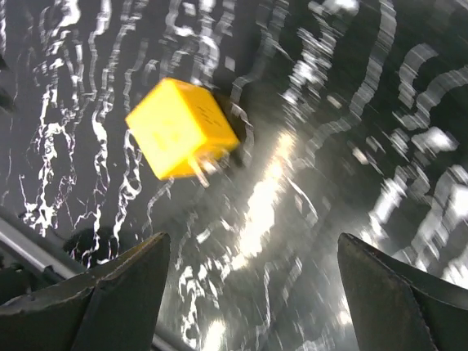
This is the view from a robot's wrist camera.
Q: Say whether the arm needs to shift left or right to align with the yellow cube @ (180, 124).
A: Left
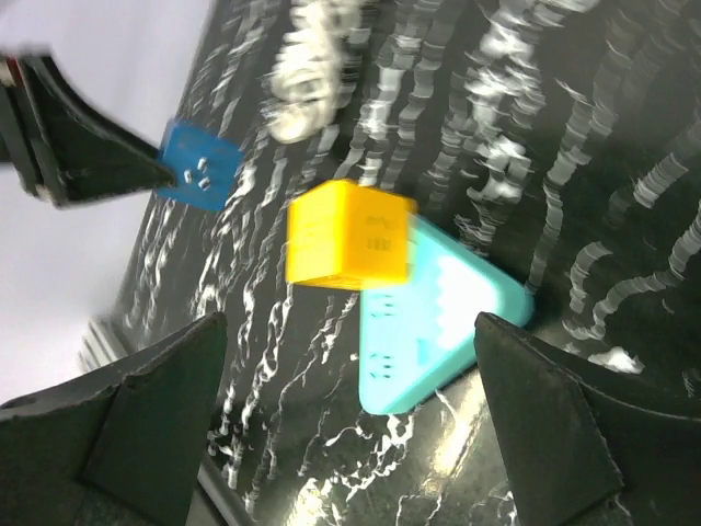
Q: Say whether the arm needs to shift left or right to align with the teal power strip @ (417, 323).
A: Right
